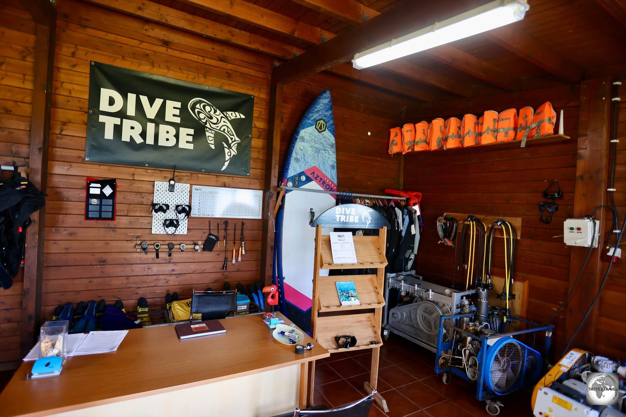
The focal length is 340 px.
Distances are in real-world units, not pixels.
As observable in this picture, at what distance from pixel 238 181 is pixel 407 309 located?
2395 mm

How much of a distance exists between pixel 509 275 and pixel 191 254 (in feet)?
10.9

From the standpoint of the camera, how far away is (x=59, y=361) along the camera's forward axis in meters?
1.61

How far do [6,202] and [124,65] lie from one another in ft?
4.86

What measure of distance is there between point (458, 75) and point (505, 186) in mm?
1425

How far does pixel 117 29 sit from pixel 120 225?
5.74 feet

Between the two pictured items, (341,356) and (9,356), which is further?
(341,356)

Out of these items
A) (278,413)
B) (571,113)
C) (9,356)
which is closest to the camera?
(278,413)

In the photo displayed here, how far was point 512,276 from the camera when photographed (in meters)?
3.60

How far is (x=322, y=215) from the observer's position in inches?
105

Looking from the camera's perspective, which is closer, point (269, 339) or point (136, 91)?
point (269, 339)

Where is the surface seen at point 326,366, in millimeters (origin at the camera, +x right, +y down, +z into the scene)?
(138, 1575, 3334)

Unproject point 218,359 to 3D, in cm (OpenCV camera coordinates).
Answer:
(-51, 82, 183)

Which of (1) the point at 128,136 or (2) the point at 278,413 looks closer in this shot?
(2) the point at 278,413

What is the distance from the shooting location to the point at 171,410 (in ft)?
5.79

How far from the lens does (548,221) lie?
11.0ft

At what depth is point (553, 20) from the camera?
8.70ft

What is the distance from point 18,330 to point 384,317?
144 inches

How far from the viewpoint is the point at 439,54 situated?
3049 millimetres

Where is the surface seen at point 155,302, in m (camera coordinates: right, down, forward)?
(-1.52, 0.91, 3.23)

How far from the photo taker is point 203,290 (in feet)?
11.4

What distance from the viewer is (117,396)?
4.78 ft

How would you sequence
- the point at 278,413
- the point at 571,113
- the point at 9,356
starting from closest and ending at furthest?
the point at 278,413
the point at 9,356
the point at 571,113
